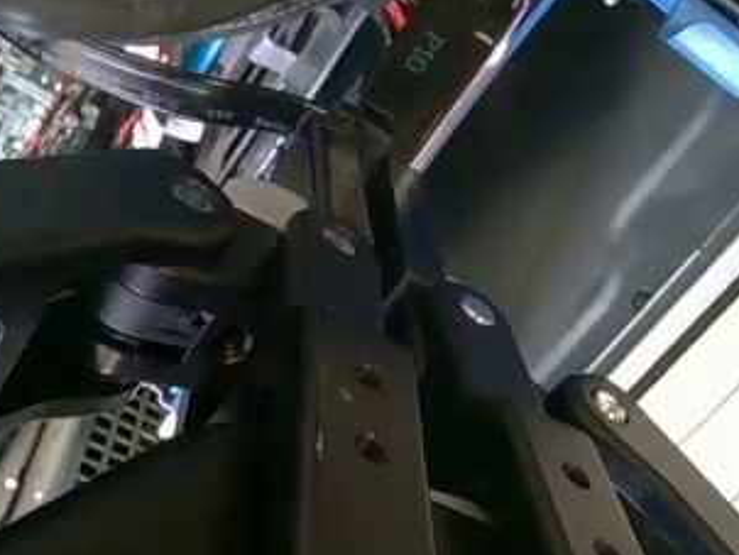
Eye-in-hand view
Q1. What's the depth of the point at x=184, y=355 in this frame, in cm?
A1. 11.2 cm

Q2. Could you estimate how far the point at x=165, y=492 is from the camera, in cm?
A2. 8.0 cm

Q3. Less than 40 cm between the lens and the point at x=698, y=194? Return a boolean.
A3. true

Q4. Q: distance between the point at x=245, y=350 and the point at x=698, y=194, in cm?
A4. 10.6 cm

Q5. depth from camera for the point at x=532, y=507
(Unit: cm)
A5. 9.0 cm

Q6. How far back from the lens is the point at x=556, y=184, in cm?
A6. 22.7 cm

